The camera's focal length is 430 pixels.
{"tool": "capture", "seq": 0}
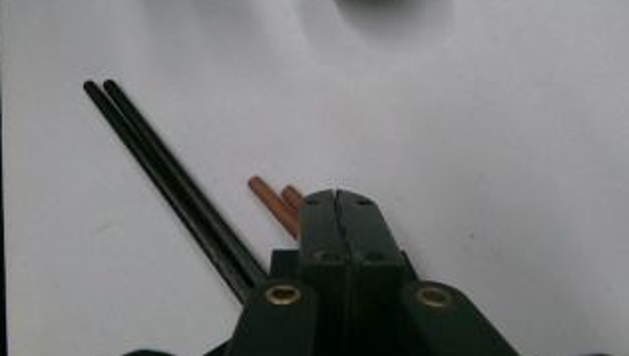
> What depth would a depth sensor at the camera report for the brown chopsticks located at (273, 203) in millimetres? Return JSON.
{"answer_mm": 127}
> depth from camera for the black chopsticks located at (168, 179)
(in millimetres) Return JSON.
{"answer_mm": 131}
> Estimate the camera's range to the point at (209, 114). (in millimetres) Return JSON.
{"answer_mm": 145}
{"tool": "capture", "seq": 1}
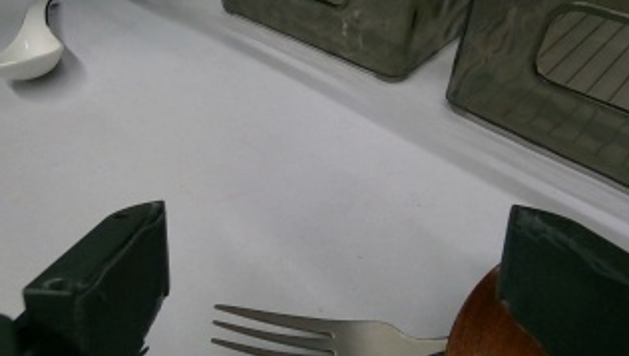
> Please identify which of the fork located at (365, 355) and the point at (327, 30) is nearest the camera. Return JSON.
{"answer": "fork located at (365, 355)"}
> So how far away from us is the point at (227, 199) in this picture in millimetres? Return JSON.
{"answer_mm": 182}
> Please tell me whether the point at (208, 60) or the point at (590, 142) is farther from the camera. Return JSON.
{"answer": "point at (208, 60)"}
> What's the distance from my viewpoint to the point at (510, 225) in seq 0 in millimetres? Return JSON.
{"answer_mm": 121}
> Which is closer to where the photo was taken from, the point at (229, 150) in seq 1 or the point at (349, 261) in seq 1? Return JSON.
{"answer": "point at (349, 261) in seq 1"}
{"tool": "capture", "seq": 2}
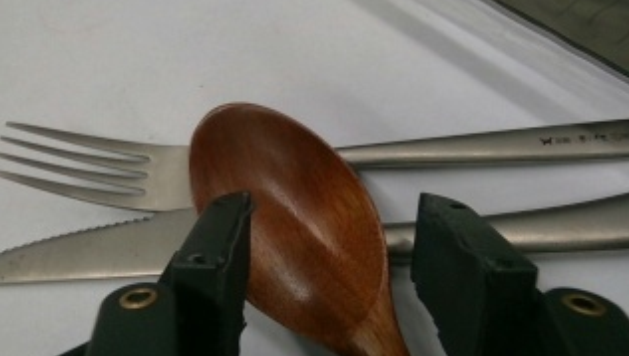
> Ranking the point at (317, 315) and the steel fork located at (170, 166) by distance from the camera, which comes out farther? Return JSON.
{"answer": "steel fork located at (170, 166)"}
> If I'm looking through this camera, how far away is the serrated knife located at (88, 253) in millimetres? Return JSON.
{"answer_mm": 125}
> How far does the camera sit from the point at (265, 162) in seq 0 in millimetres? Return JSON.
{"answer_mm": 135}
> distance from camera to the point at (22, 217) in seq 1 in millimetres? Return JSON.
{"answer_mm": 179}
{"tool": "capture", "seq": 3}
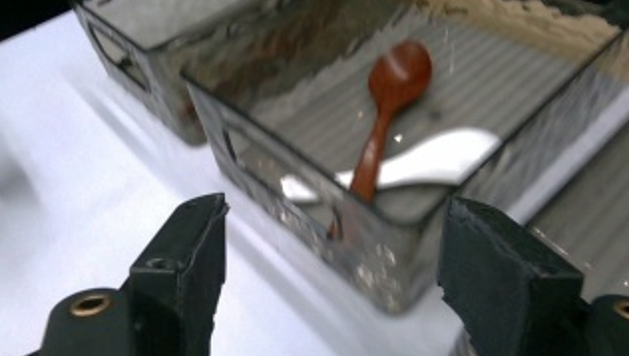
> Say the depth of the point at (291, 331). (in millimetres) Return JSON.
{"answer_mm": 205}
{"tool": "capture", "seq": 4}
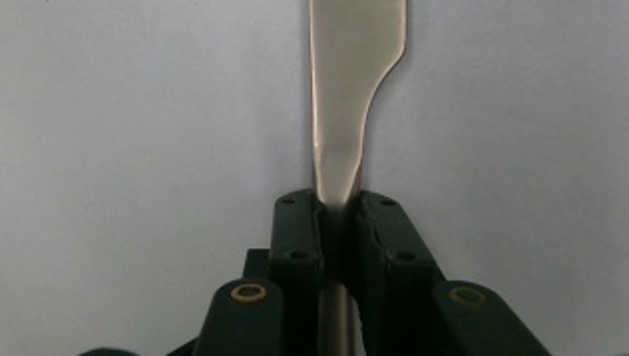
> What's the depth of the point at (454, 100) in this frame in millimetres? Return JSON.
{"answer_mm": 102}
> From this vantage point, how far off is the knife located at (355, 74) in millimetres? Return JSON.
{"answer_mm": 98}
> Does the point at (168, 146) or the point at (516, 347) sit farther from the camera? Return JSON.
{"answer": "point at (168, 146)"}
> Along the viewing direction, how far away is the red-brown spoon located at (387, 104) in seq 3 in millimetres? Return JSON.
{"answer_mm": 286}
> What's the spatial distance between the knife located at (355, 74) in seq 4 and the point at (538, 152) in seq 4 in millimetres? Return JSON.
{"answer_mm": 47}
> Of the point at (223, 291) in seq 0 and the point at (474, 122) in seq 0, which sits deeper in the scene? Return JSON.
{"answer": "point at (474, 122) in seq 0"}
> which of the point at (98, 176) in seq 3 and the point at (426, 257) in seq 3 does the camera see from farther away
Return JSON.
{"answer": "point at (98, 176) in seq 3"}
